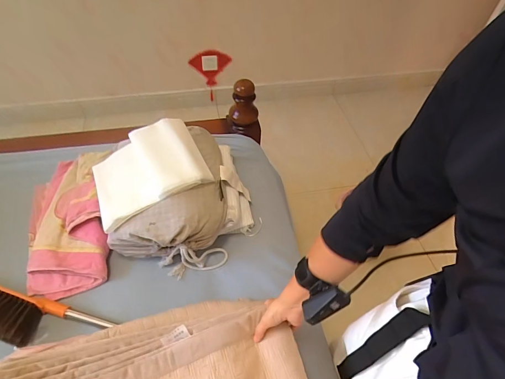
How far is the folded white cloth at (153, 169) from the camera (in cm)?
79.2
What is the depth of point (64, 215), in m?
0.776
